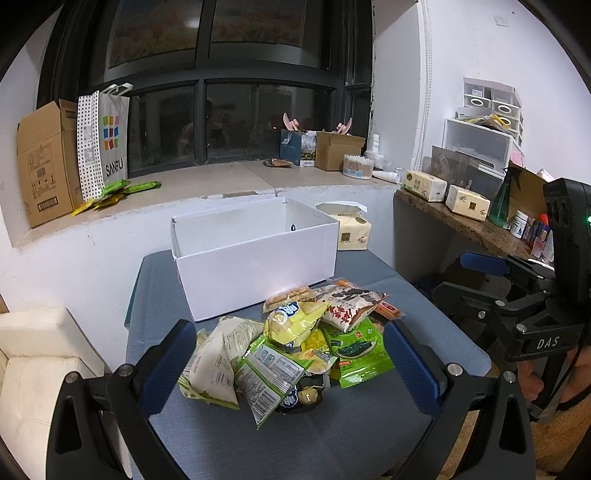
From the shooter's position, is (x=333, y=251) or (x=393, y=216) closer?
(x=333, y=251)

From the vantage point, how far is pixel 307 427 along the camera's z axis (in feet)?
0.72

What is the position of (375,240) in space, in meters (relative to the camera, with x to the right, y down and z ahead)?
(0.328, -0.059, 0.851)

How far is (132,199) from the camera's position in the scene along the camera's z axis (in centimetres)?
53.1

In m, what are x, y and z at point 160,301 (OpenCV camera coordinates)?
(-0.255, 0.090, 0.384)

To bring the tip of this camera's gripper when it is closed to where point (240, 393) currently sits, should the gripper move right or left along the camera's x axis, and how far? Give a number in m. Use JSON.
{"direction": "left", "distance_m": 0.060}

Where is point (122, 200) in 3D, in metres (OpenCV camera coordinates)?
(-0.508, -0.165, 0.528)

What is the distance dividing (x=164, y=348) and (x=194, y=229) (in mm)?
442

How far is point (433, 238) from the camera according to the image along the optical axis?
1.05 m

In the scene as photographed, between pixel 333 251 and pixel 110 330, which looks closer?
pixel 333 251

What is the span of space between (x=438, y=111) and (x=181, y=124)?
1121mm

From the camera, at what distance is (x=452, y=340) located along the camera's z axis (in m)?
0.32

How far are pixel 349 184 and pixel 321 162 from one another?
0.24 metres

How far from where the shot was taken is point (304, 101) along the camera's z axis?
0.99 meters

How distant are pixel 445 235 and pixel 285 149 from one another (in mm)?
1008

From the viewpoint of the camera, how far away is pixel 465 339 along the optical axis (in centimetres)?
32.2

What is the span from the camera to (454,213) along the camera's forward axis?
1.920ft

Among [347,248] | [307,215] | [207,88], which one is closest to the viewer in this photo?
[307,215]

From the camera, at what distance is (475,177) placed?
57.6 cm

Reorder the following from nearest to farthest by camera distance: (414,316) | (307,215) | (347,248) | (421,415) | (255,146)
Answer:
(421,415)
(414,316)
(307,215)
(347,248)
(255,146)

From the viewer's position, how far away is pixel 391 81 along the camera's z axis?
0.68 meters

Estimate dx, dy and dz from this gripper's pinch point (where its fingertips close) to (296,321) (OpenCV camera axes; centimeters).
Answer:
(0.6, 5.2, 15.8)

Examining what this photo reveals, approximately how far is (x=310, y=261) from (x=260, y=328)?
0.15 meters

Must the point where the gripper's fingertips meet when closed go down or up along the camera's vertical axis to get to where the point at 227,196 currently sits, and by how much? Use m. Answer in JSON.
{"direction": "up", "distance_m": 0.186}

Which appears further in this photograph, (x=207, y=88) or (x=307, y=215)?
(x=207, y=88)

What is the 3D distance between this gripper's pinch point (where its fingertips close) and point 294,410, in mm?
156

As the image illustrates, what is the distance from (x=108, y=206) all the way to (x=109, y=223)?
0.327 ft
